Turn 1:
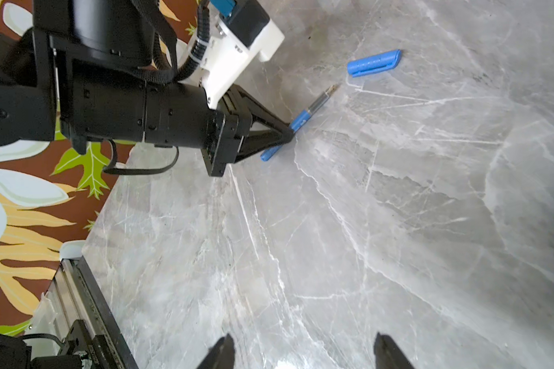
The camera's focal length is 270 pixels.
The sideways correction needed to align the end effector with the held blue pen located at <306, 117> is 5 millimeters right.
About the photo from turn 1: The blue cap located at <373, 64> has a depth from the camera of 296 millimeters.
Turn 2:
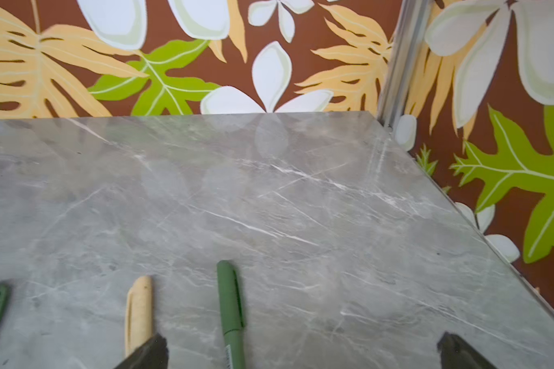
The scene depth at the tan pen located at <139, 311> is 195 millimeters.
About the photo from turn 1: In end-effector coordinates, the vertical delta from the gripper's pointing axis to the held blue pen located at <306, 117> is 20 millimeters up.
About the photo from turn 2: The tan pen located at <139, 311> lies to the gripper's left.
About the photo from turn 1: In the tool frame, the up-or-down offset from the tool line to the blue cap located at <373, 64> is 74 millimeters up.
